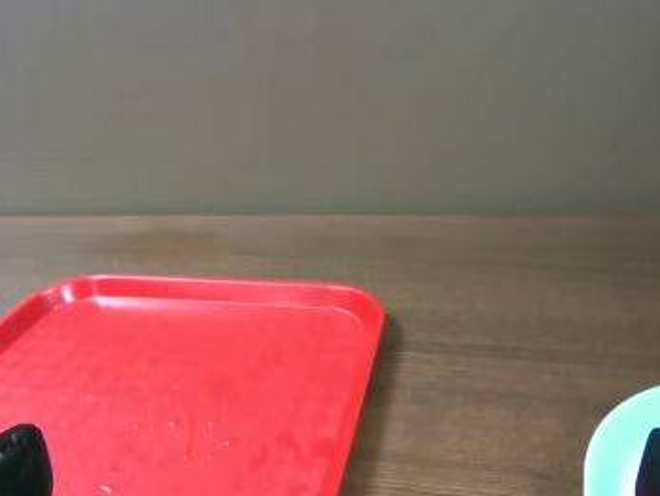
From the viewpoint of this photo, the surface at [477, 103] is 57.4 cm away.
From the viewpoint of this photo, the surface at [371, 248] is 56.9 cm away.
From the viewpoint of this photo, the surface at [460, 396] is 37.9 cm away.
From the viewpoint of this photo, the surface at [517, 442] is 34.1 cm away.
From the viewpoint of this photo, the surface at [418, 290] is 49.5 cm away.
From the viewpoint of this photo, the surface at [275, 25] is 57.8 cm away.
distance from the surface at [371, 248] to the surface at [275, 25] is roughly 23.1 cm
